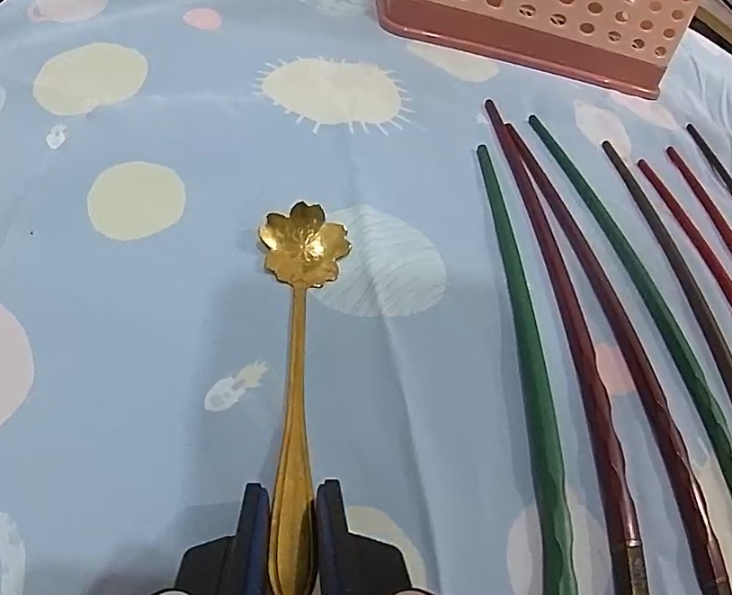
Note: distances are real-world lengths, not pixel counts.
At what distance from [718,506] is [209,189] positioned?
203mm

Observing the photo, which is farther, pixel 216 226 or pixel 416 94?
pixel 416 94

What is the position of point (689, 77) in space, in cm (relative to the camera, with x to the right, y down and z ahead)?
(24.5, -16.8, 34.1)

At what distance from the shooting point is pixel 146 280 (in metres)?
0.155

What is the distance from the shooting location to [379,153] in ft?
0.692

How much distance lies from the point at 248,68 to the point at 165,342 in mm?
146

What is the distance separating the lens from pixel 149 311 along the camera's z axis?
149 mm

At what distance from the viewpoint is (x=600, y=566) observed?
129mm

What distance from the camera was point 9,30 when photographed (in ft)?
0.751

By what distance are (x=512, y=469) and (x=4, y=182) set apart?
0.194m

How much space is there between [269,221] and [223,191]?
0.074 feet

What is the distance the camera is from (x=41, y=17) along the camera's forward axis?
0.783 feet

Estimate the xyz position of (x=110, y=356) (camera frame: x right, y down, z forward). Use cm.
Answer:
(-6.9, 1.5, 13.8)

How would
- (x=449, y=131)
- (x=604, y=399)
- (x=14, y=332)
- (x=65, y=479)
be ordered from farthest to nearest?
(x=449, y=131) > (x=604, y=399) > (x=14, y=332) > (x=65, y=479)

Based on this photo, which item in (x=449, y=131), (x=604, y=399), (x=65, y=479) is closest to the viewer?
(x=65, y=479)

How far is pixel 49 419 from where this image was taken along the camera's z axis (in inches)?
4.81

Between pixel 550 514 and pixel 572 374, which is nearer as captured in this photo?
pixel 550 514

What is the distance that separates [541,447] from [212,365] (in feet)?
0.308

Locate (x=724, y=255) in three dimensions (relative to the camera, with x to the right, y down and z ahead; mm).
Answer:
(174, -25, 227)

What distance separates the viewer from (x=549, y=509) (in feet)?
0.442

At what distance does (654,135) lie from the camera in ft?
0.898

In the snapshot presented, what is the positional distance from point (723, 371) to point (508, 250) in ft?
0.320
